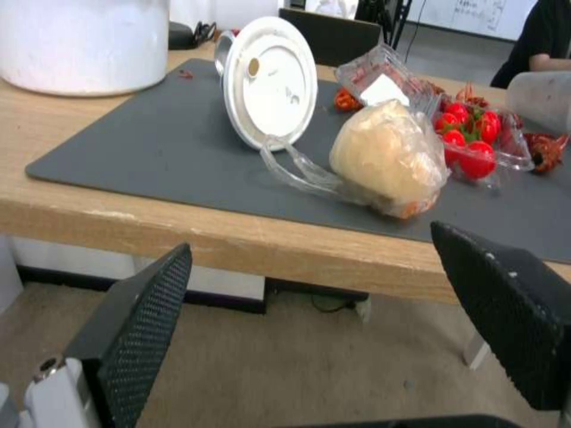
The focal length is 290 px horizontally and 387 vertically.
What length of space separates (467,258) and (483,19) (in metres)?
2.90

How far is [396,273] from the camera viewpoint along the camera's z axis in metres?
0.19

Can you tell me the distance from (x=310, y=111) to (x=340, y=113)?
0.426 ft

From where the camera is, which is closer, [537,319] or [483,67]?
[537,319]

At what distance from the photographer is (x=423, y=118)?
226 millimetres

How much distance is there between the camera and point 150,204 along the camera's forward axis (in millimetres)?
203

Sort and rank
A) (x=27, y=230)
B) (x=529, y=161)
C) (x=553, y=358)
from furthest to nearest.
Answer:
(x=529, y=161)
(x=27, y=230)
(x=553, y=358)

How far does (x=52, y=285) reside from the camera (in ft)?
3.64

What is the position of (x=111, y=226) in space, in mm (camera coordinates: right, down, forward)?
(-114, 5, 189)

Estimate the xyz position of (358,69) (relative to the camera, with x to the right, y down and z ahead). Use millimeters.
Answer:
(96, -145, 377)

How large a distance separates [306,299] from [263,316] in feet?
0.64

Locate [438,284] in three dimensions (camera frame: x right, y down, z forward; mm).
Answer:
(102, 34, 190)

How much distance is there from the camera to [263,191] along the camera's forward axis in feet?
0.76

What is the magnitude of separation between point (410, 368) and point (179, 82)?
1.03 metres

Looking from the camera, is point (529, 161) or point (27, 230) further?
point (529, 161)

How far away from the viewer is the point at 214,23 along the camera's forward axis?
68.8 cm

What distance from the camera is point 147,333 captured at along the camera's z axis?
8.3 cm

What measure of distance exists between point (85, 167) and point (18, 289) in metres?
1.21

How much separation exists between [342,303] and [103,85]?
3.457 feet

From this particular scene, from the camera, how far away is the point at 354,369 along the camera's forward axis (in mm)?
1000

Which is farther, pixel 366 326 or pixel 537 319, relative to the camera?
pixel 366 326

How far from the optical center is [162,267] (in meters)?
0.10

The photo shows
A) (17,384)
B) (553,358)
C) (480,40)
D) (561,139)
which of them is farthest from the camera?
(480,40)
